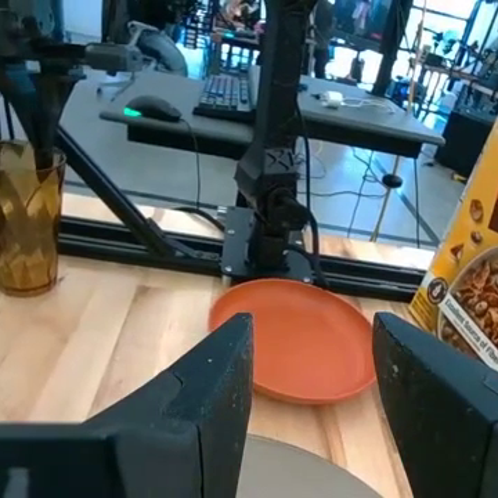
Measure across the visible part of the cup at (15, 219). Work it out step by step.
Real size ~ 16.9 cm
Edges: (15, 141), (15, 295)
Apparent size = 295 - 141 = 154 px
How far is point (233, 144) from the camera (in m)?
0.996
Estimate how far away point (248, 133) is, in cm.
102.8
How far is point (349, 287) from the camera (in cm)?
63.7
